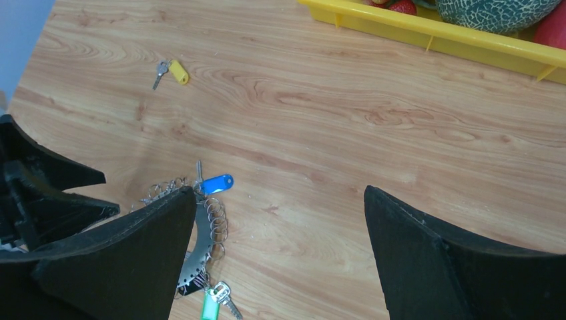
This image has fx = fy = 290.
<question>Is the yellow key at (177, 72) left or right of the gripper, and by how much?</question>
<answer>left by 0.162 m</answer>
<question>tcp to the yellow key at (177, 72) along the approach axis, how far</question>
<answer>0.323 m</answer>
